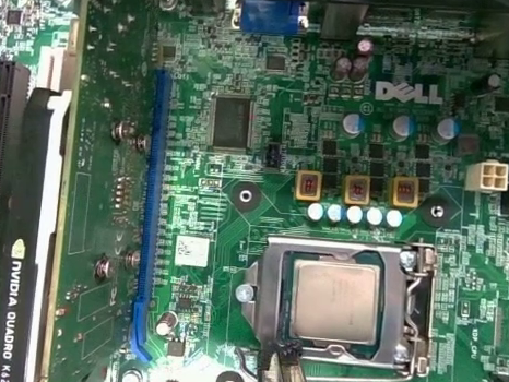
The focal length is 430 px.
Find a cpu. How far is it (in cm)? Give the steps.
Location: (338, 298)
Opposite edges: (291, 298), (378, 304)
Size in pixels = √((378 − 291)² + (304 − 298)²) = 87 px
True size ≈ 3.2 cm
Distance = focal length × true size ÷ size in pixels = 430 × 3.2 ÷ 87 = 15.8 cm
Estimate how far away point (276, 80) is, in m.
0.176
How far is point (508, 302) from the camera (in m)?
0.165
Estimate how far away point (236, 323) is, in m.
0.171
